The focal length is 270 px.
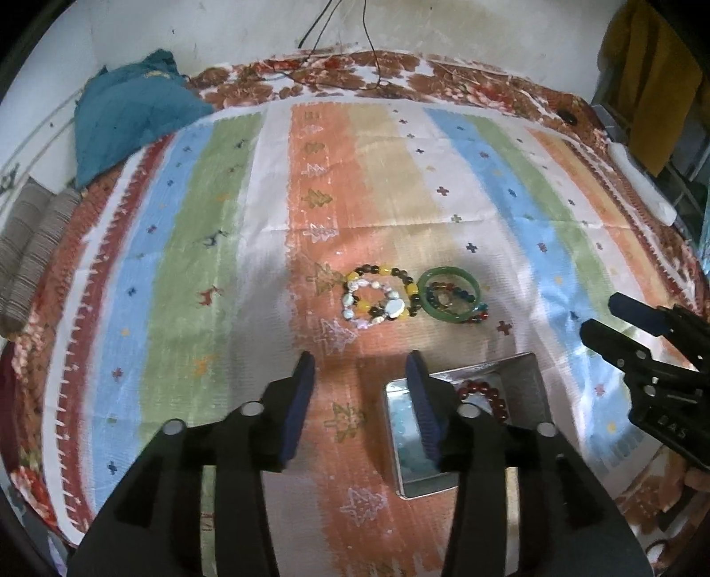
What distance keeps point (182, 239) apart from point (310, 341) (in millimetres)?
239

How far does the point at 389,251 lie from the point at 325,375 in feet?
0.532

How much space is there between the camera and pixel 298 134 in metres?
0.437

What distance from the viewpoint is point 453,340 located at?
271 mm

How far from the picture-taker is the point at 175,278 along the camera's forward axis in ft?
0.929

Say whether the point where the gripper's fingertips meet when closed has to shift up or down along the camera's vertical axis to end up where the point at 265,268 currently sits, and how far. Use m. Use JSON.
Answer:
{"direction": "up", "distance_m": 0.062}

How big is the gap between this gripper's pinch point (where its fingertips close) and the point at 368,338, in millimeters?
134

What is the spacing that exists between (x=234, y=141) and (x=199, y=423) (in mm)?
482

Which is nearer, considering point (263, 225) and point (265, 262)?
point (265, 262)

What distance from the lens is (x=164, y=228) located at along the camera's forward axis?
323mm

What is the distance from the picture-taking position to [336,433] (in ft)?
0.705

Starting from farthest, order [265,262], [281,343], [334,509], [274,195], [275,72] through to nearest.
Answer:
1. [275,72]
2. [274,195]
3. [265,262]
4. [281,343]
5. [334,509]

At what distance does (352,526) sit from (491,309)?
10.63 inches

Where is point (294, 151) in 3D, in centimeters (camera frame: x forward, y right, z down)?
(41.1, -11.2, -24.2)

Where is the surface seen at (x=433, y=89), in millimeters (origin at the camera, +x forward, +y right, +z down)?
(609, 214, -590)

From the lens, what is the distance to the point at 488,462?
55 millimetres

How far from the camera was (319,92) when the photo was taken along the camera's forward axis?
1.793 ft

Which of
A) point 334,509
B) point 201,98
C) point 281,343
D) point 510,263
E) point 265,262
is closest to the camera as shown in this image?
point 334,509

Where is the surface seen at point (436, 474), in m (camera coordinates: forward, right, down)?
(0.202, 0.070, 0.166)

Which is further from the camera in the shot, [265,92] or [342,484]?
[265,92]

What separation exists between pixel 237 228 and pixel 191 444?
310 millimetres

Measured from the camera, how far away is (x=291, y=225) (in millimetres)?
328

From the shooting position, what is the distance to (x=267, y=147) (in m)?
0.416

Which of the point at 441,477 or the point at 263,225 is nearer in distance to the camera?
the point at 441,477

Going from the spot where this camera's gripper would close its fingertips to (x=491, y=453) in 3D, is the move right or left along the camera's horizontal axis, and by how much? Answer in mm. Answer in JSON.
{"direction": "right", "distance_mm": 36}

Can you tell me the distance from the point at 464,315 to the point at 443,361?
57 mm

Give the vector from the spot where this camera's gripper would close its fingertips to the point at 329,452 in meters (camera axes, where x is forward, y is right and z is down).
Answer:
(0.074, -0.026, 0.103)
